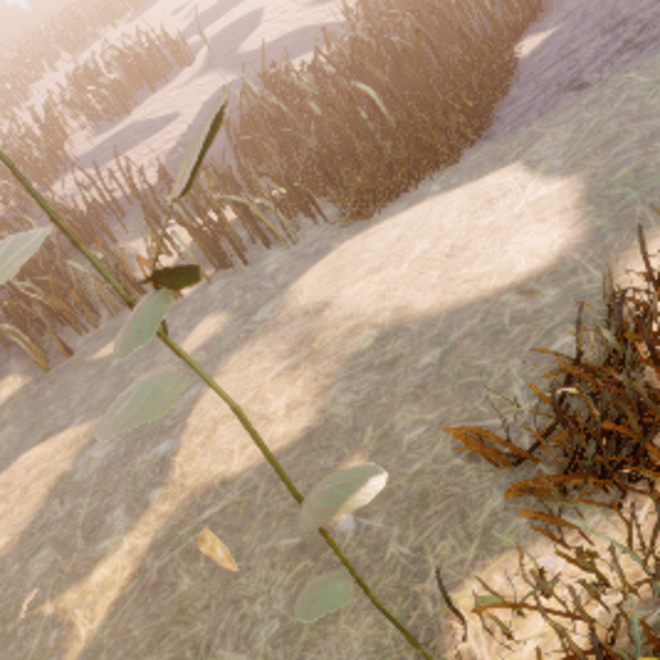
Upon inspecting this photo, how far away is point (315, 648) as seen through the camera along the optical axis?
378cm

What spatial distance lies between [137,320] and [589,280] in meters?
3.69

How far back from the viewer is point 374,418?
5.35 m

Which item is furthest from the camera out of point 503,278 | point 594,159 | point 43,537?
point 43,537

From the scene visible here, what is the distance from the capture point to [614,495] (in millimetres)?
3461

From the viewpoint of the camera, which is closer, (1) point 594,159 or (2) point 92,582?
(2) point 92,582

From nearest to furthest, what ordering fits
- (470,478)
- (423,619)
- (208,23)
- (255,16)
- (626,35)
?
(423,619) < (470,478) < (626,35) < (255,16) < (208,23)

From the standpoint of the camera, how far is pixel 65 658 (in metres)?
5.19

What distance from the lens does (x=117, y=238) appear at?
576 inches

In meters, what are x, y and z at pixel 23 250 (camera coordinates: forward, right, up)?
(2.35, -0.88, 0.21)

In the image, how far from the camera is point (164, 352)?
9.93 m

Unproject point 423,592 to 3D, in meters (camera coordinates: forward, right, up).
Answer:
(3.66, 0.45, -1.27)

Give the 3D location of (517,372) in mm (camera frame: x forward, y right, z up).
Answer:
(4762, 1140, -276)

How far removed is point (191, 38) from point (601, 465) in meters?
23.4

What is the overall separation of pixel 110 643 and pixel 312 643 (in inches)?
73.2

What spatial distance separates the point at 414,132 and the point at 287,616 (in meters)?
7.03

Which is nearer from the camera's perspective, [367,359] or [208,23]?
[367,359]

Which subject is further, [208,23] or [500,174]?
[208,23]

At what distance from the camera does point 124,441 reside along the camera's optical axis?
811cm

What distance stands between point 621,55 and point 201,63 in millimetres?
14821

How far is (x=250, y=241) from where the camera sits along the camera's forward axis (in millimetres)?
11831

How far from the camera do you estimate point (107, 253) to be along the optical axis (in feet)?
37.8

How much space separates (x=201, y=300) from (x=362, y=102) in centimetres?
583
